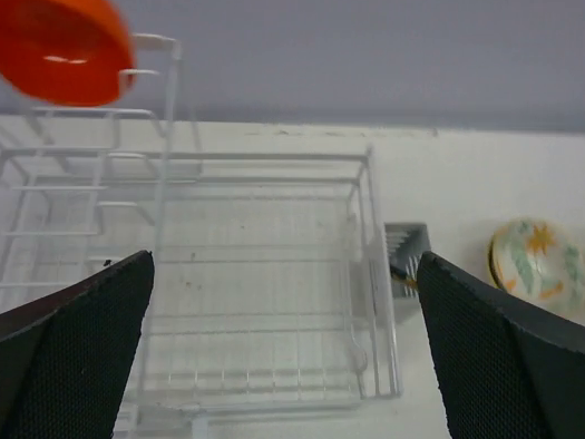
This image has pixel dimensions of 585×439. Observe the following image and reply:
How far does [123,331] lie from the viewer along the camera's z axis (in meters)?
0.128

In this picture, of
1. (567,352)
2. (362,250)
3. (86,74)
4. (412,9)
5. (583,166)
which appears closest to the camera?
(567,352)

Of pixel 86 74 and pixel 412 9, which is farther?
pixel 412 9

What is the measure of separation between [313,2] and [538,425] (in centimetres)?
47.9

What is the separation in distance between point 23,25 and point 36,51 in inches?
0.95

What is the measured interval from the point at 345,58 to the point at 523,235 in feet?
1.036

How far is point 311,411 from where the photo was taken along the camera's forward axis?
47.6 centimetres

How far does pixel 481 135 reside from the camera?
0.658 m

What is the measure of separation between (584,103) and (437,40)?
0.297 metres

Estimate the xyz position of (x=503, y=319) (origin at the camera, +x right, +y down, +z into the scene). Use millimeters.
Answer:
(44, 21, 90)

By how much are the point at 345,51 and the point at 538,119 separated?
35.9cm

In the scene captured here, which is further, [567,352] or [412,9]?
[412,9]

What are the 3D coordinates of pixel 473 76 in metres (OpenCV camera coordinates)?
(0.247, -0.196, 0.581)

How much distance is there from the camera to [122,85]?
1.076 ft

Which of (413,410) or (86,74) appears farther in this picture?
(413,410)

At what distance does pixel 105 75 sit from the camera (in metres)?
0.333

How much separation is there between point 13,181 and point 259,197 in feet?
1.020

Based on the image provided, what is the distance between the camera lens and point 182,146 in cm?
60.5

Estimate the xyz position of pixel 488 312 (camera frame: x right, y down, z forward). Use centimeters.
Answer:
(4.4, 2.1, 9.5)

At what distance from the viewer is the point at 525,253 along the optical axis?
54.5cm

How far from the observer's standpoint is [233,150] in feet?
1.997

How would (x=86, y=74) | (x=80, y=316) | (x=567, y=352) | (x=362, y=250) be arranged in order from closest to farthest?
(x=567, y=352)
(x=80, y=316)
(x=86, y=74)
(x=362, y=250)

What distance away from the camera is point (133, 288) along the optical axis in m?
0.136
